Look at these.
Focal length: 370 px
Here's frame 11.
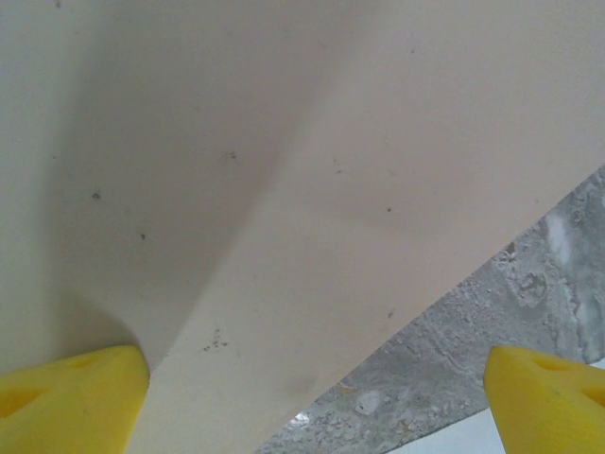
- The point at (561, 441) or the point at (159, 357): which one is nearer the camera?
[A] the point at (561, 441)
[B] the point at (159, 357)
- [A] the point at (561, 441)
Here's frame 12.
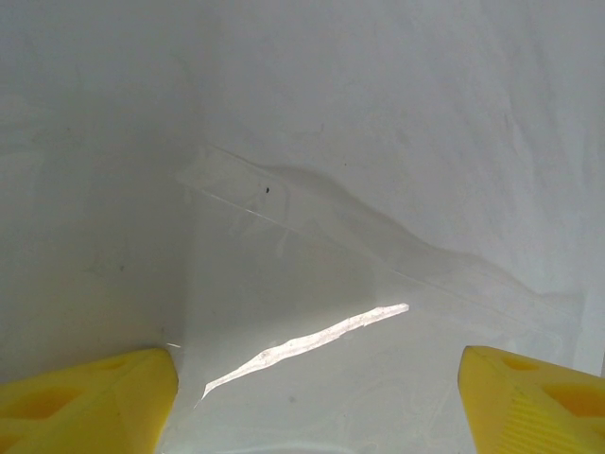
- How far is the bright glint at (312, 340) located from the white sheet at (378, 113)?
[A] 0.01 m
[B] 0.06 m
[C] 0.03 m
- [B] 0.06 m
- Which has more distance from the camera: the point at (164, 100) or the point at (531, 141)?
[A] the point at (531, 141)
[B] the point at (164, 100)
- [A] the point at (531, 141)
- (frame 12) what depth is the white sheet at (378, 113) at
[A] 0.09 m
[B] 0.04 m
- [A] 0.09 m
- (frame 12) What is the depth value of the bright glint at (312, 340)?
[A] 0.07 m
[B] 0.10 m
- [B] 0.10 m
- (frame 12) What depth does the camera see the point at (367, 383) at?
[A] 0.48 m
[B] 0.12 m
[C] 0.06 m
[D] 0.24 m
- [B] 0.12 m
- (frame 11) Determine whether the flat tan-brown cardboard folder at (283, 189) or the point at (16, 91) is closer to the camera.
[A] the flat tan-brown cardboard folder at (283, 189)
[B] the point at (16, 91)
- [B] the point at (16, 91)
